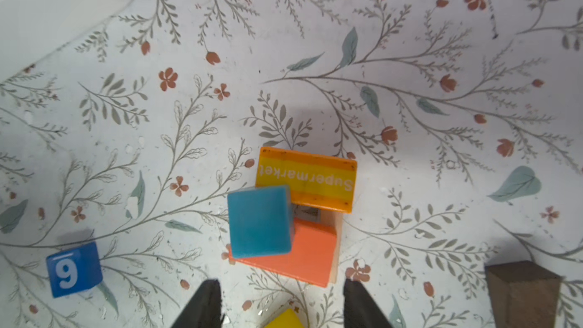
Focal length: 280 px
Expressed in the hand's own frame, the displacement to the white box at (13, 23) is 18.3 cm left, 6.6 cm up and 14.6 cm forward.
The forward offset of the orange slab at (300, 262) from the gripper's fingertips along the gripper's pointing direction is 5.1 cm.
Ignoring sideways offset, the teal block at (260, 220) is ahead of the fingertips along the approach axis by 4.3 cm.
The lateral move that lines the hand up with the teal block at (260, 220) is 0.9 cm left.
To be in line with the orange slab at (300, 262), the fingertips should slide 1.2 cm right.
